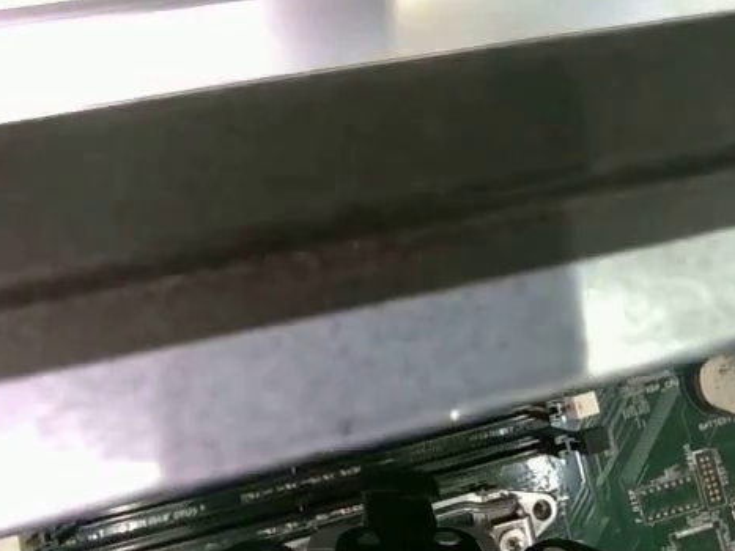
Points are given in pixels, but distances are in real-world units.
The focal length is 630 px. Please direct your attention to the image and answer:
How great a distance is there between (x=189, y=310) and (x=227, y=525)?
15.9cm

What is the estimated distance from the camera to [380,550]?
0.345 feet

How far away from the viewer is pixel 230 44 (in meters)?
0.21

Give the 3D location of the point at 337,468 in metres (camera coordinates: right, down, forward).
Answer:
(-0.008, 0.054, 0.178)

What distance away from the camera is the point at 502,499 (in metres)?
0.18

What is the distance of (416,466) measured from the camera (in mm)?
180

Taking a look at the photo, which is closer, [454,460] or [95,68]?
[454,460]

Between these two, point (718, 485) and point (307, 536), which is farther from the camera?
point (718, 485)

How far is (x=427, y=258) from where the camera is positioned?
0.03 m

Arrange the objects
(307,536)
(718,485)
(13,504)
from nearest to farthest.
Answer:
(13,504), (307,536), (718,485)

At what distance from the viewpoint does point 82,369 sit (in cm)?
2.9

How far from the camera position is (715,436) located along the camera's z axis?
7.75 inches

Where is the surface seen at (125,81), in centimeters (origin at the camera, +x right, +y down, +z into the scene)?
(-8.1, -6.5, 20.4)

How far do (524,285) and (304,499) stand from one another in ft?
0.52

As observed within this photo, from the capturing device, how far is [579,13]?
0.764ft

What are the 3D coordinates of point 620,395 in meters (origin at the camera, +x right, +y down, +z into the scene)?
(0.078, 0.037, 0.194)

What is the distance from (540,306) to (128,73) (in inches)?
8.09

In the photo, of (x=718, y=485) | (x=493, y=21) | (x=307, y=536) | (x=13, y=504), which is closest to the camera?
(x=13, y=504)

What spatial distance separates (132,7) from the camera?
0.687ft

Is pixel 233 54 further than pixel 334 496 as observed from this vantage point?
Yes

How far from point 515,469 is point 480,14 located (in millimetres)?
160

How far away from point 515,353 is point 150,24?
0.704ft
